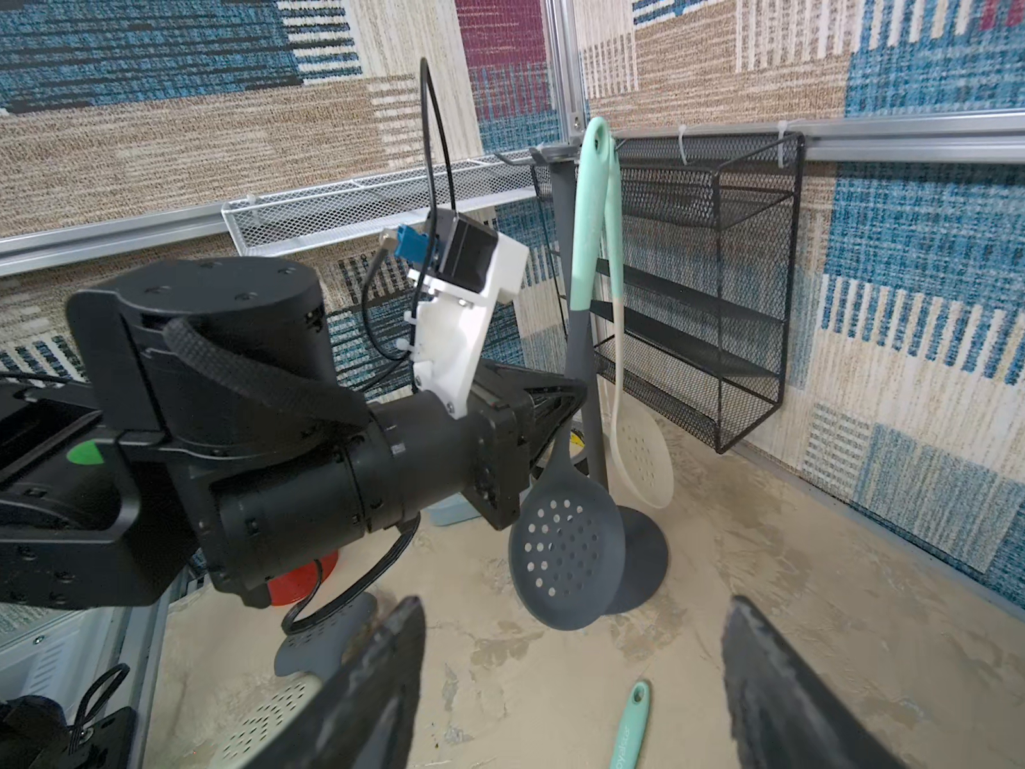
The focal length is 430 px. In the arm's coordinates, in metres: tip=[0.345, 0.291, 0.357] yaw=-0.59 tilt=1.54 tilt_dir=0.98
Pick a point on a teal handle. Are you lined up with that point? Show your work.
Teal handle: pixel (631, 727)
Spot straight below the gripper: below the image
Error right in the image ≈ 0.004 m
Error up in the image ≈ 0.132 m
Image right, in the arm's axes = (cos(yaw), sin(yaw)) = (cos(-0.59), sin(-0.59)) = (0.831, -0.556)
Image up, in the arm's axes = (-sin(yaw), cos(yaw)) = (0.556, 0.831)
Move = error right · image right + error up · image up = 0.004 · (0.831, -0.556) + 0.132 · (0.556, 0.831) = (0.077, 0.107) m
Target = tip + move = (0.345, 0.291) + (0.077, 0.107) = (0.422, 0.398) m
Length of the move = √(0.077² + 0.107²) = 0.132 m
Lined up (within 0.02 m)? 0.132 ≥ 0.02, so no
